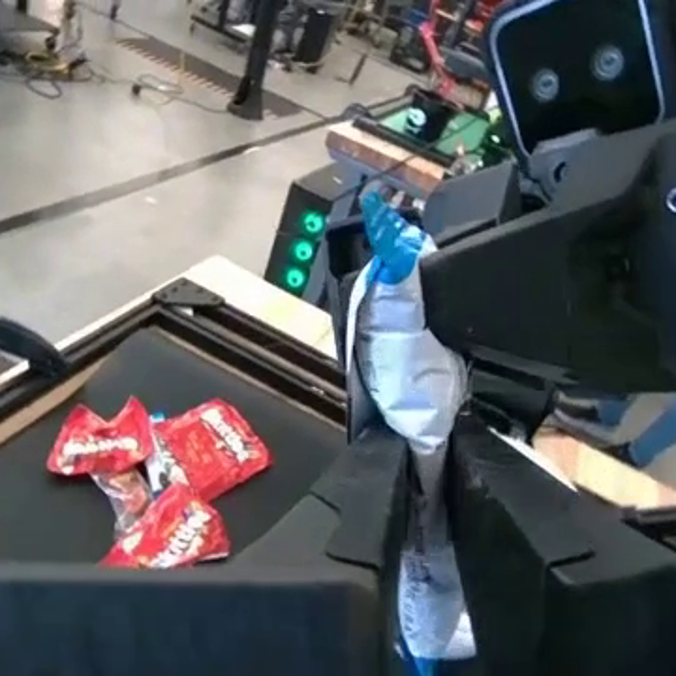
The direct distance between the red pack seen at 213,444 and the red candy seen at 100,447 works out to 9.0 cm.
In reality, the red pack seen at 213,444 is 7.1 cm wide.
